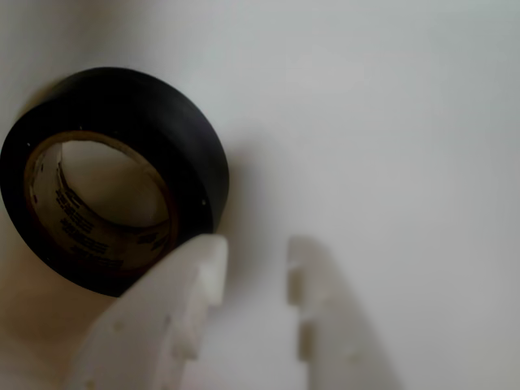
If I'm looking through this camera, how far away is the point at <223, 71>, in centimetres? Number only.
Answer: 10.5
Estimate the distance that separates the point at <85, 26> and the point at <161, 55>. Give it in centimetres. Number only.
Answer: 4.0
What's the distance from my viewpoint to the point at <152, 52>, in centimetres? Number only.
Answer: 10.2
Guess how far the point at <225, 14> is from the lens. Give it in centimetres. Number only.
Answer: 9.8
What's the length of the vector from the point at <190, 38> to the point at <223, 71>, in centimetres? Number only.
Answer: 2.2
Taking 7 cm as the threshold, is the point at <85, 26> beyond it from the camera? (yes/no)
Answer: Yes.
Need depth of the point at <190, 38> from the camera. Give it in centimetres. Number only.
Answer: 10.1
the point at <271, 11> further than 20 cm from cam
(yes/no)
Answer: No.
